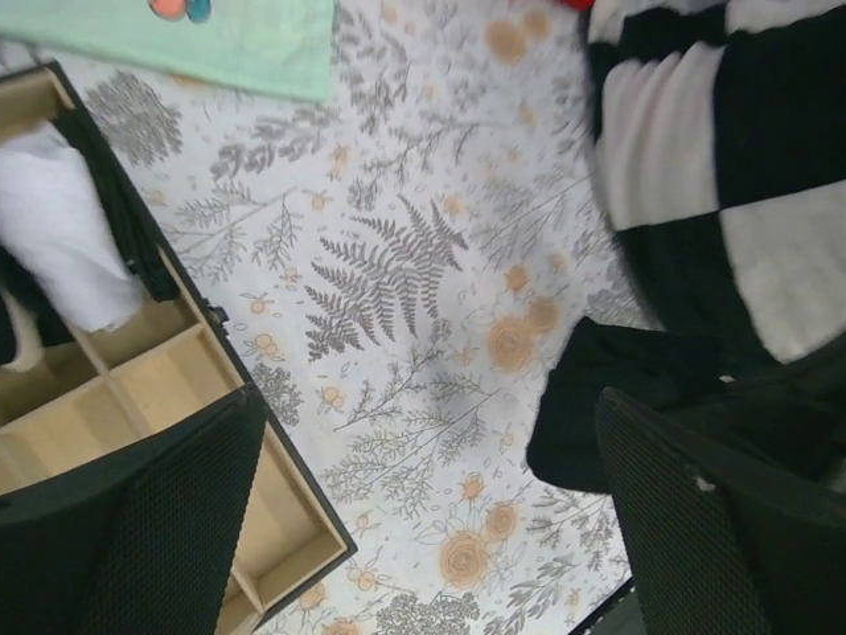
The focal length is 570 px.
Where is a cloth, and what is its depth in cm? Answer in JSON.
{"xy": [31, 179], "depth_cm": 27.5}
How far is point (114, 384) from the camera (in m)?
0.313
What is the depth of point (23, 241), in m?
0.278
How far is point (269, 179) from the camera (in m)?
0.402
